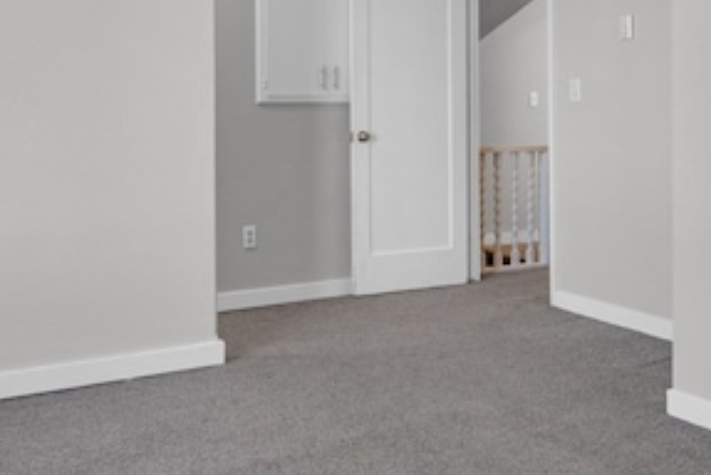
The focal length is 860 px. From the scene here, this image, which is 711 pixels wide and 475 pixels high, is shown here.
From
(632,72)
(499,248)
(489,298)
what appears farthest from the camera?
(499,248)

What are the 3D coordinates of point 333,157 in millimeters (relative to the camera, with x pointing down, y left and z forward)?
(-467, 124, 4908)

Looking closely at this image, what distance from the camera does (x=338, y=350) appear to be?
3.89m

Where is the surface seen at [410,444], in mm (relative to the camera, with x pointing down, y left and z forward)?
(641, -176, 2814)

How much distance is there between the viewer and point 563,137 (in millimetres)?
4491

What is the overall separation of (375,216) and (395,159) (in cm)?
35

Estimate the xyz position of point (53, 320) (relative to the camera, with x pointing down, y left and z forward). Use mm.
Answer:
(301, 1141, 3390)

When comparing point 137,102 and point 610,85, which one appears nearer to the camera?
point 137,102

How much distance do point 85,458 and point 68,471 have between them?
9 cm

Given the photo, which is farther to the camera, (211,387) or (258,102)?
(258,102)

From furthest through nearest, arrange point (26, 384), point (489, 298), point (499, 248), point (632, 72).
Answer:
point (499, 248) → point (489, 298) → point (632, 72) → point (26, 384)

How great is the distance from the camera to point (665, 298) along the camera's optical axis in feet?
13.2

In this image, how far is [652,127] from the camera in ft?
13.0

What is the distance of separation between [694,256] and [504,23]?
4.42m

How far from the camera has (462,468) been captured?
2.62 meters

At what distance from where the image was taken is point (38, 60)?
3.23 metres

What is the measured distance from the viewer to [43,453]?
2807mm

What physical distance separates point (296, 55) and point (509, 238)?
2.64 meters

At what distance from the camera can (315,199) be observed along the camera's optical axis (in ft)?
16.0

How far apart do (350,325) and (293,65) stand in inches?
57.8

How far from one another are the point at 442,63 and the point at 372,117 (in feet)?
1.84

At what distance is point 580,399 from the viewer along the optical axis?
3.20m

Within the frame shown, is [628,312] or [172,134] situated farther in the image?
[628,312]
